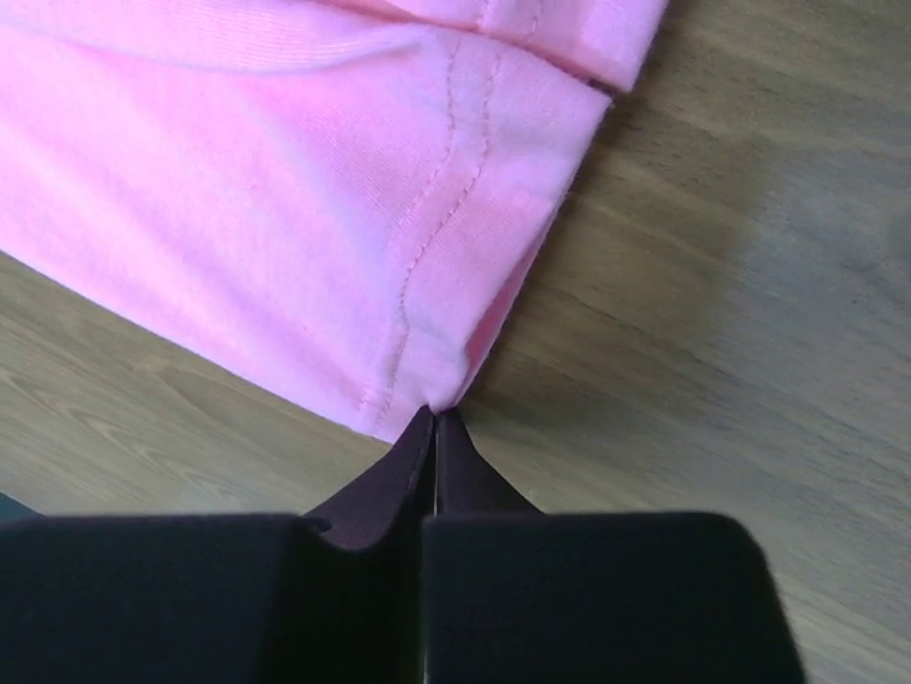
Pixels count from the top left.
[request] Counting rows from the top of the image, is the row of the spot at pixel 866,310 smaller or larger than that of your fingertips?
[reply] smaller
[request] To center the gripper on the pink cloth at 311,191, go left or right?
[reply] left
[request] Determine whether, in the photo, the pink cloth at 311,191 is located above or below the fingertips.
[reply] above
